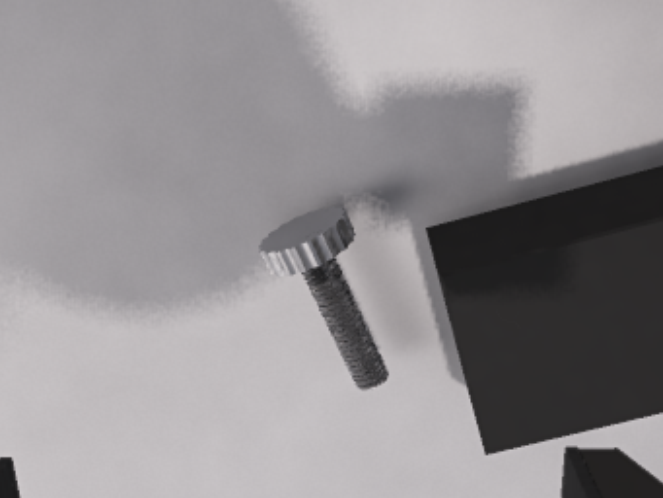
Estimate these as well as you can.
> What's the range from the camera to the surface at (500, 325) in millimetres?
145 millimeters
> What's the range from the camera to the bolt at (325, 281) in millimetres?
156 millimeters
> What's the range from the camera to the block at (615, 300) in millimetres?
143 millimeters
